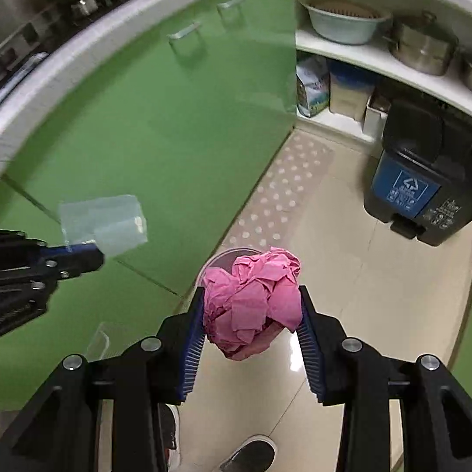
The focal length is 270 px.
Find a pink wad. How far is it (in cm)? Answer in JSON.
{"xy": [252, 303], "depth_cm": 10.8}
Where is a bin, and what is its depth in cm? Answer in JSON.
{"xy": [439, 173], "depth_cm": 54.8}
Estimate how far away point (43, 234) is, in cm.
29.2
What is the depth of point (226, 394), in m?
0.722
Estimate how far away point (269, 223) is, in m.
0.955
